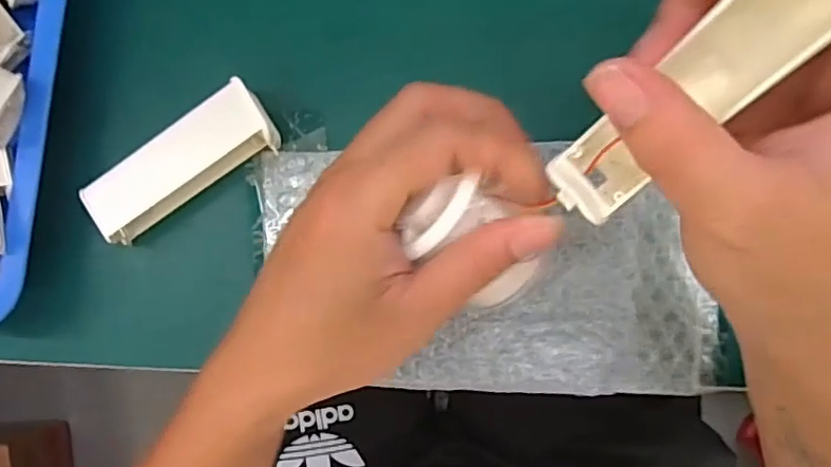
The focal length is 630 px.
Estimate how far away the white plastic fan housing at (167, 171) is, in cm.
33.0
